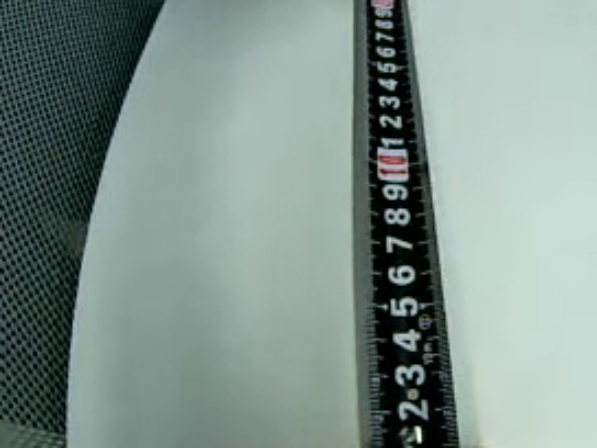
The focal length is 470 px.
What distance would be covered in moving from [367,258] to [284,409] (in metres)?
0.056

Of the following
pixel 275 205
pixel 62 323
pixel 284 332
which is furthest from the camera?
pixel 62 323

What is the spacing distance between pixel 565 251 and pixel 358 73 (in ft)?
0.360

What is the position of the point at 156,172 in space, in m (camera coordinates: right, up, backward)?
(-0.063, 0.022, -0.199)

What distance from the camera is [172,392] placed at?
6.06 inches

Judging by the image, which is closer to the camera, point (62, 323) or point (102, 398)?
point (102, 398)

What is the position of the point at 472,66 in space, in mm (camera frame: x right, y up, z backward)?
(71, 67, -179)

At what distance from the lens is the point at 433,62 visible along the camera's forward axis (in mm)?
185

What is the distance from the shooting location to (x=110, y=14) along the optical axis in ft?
0.873

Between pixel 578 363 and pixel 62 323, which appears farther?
pixel 62 323

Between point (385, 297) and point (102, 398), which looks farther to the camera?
point (102, 398)

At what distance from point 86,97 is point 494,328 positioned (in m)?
0.240

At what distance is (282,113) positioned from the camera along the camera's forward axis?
0.635 ft

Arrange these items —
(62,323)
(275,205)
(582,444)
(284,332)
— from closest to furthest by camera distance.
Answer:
(582,444) → (284,332) → (275,205) → (62,323)

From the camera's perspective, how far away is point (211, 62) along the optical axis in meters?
0.222

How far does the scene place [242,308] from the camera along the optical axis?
0.160m

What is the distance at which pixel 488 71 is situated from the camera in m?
0.176

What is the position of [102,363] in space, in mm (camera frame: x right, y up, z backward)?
(-80, -53, -166)

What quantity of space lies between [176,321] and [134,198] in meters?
0.061

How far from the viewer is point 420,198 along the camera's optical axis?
14.9 cm

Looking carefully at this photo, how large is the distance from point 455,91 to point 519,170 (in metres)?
0.045

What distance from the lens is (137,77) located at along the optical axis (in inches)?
9.22

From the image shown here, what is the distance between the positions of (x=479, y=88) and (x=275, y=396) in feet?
0.461
